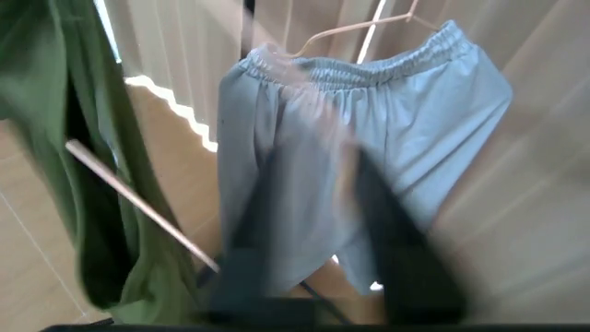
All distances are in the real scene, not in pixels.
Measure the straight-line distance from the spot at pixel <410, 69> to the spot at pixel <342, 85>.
0.082 m

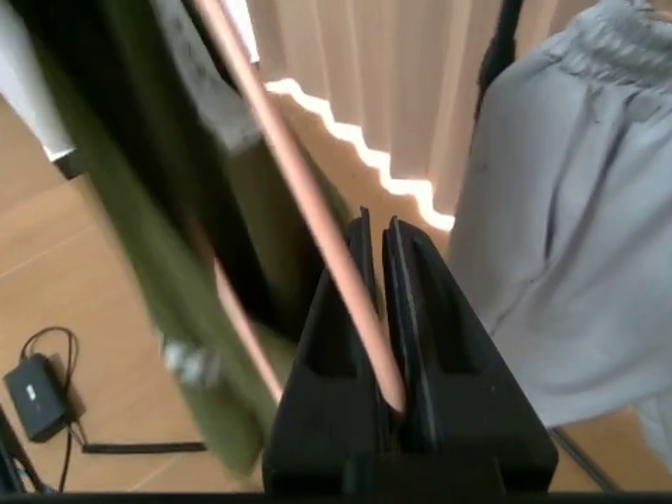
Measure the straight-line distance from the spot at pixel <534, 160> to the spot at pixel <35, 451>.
1.299 m

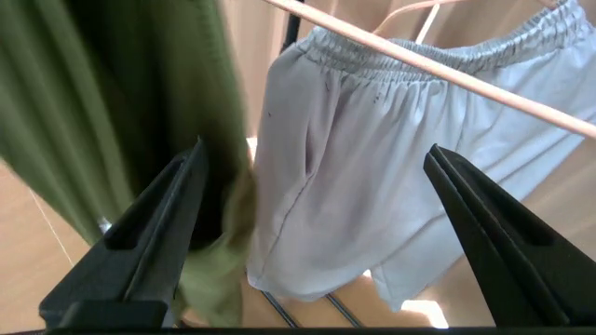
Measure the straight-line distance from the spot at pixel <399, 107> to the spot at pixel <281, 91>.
0.127 m

